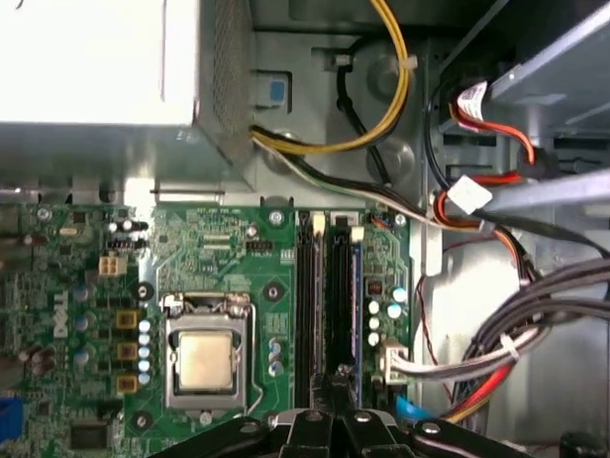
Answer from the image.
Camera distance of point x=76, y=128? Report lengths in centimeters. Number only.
9.2
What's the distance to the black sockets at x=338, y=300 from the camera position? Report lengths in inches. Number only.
8.7
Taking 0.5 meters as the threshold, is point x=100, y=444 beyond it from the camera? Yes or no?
no
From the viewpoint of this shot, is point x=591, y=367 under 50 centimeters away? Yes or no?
yes
